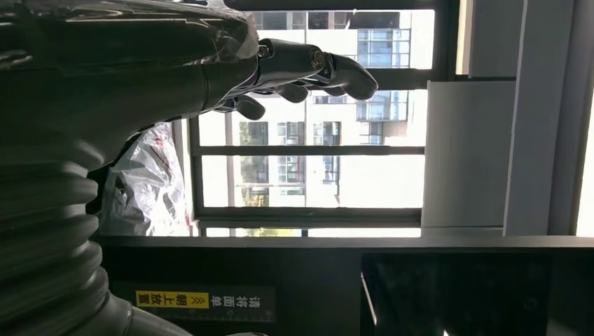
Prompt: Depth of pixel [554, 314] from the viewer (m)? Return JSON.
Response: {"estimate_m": 0.363}

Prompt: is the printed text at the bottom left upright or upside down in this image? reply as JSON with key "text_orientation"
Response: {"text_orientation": "upside down"}

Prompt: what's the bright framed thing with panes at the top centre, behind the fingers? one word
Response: window

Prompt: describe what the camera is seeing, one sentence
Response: A dark robotic hand and ribbed arm reach in from the left in a backlit indoor space, with bright panes behind showing a building outside and a dark surface with a yellow-and-black printed strip along the bottom.

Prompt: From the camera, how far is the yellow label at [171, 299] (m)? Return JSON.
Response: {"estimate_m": 0.377}

